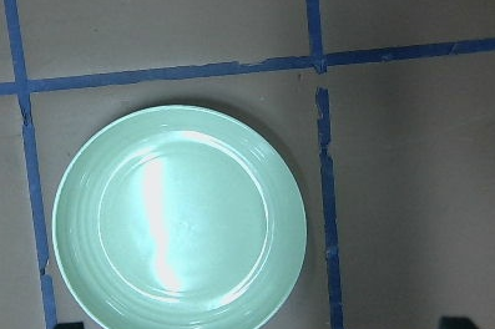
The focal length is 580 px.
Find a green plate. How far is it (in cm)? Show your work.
Pixel: (181, 228)
Endpoints: (52, 229), (306, 229)
Size in pixels = 306 - 52 = 254 px
Real size ≈ 20.6 cm
Depth = focal length · real size / size in pixels = 580 · 20.6 / 254 = 47.0 cm
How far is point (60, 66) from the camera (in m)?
0.47
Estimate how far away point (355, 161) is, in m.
0.47
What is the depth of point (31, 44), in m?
0.47
